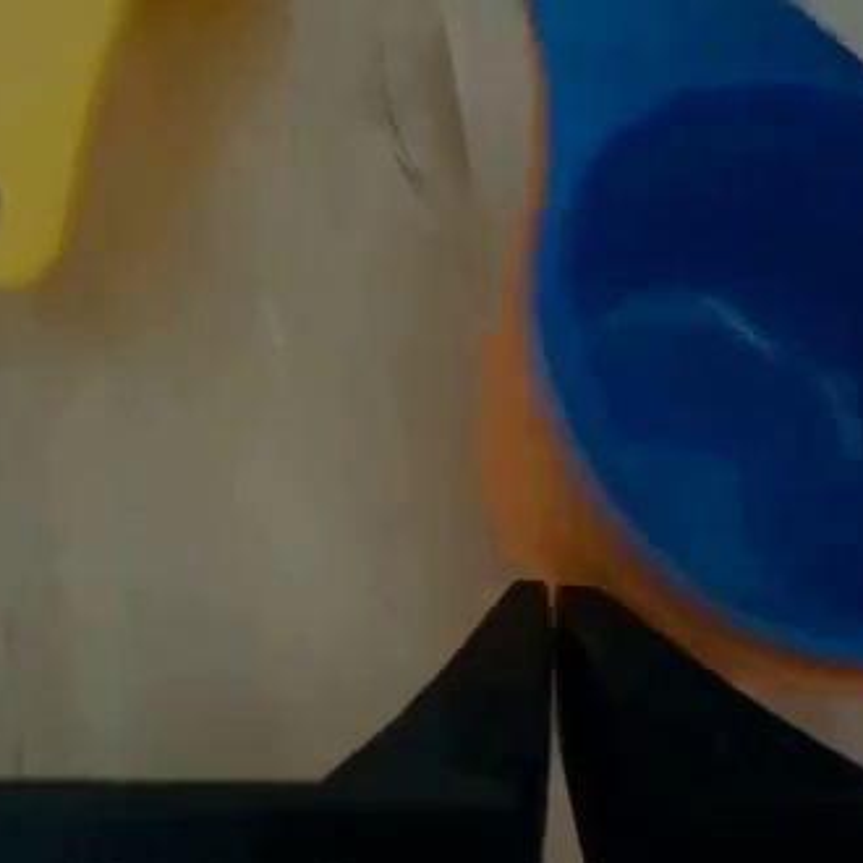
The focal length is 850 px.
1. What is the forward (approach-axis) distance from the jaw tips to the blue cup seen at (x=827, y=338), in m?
0.052 metres.
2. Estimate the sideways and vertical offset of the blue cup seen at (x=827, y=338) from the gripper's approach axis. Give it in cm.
Right by 5.0 centimetres, then up by 2.8 centimetres.
